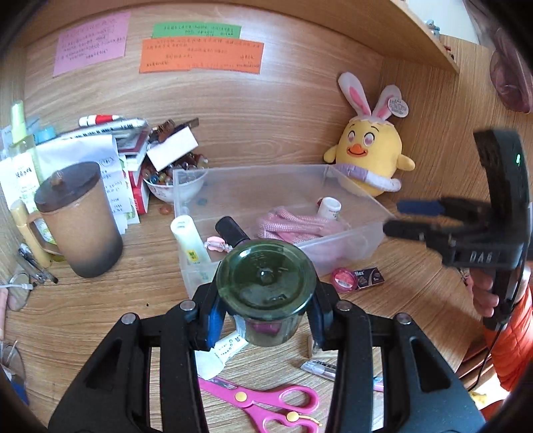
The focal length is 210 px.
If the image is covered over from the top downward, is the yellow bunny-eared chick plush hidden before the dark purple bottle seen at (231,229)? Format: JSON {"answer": "yes"}
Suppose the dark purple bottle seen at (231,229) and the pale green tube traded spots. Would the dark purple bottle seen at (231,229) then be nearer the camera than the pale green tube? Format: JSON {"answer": "yes"}
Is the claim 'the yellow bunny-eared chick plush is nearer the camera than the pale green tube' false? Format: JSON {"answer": "yes"}
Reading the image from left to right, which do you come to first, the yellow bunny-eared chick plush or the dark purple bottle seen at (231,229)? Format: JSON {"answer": "the dark purple bottle"}
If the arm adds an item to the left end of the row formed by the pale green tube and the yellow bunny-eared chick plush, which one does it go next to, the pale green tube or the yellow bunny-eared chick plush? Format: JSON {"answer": "the pale green tube"}
